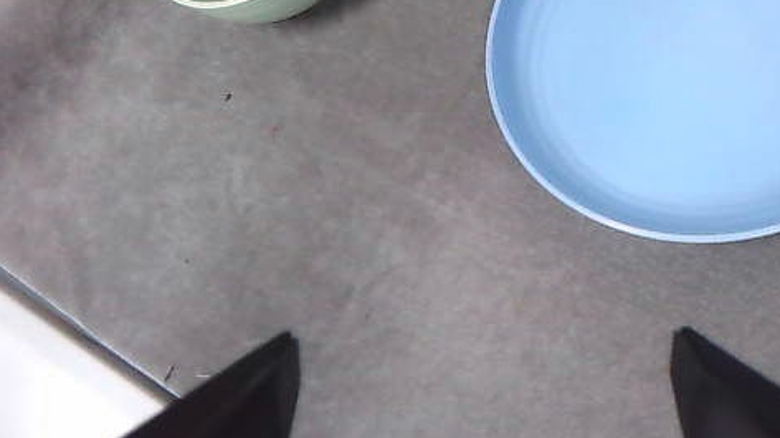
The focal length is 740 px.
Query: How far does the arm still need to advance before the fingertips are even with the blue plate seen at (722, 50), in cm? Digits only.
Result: 24.1
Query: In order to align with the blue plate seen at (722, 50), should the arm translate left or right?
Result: right
